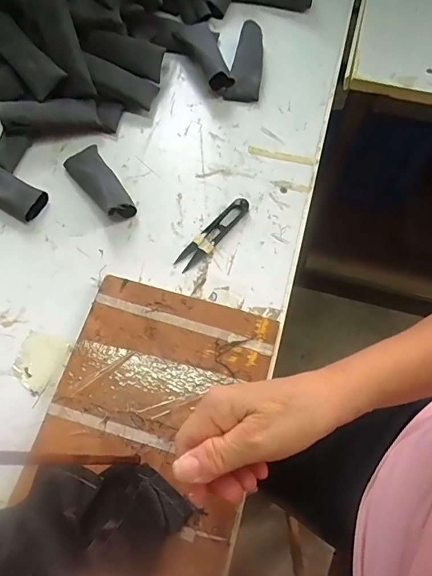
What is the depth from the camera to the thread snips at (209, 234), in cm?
45.2
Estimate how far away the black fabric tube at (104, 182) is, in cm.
46.6
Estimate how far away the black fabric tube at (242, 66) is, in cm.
52.8
